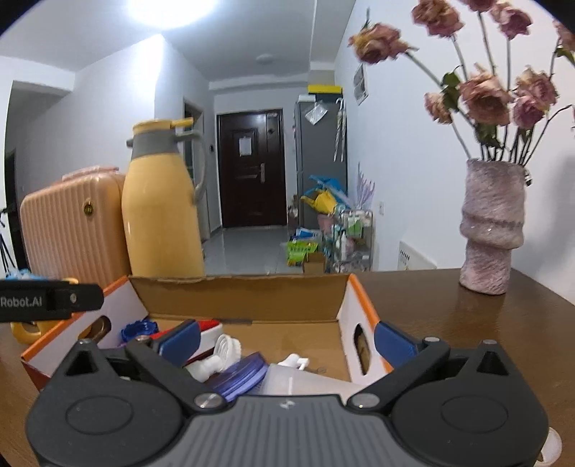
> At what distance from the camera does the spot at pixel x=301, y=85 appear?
3.79 metres
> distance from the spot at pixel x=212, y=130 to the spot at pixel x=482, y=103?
4.56 metres
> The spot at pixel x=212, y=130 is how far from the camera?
4.02 metres
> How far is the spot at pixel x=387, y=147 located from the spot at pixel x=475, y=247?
1.31 metres
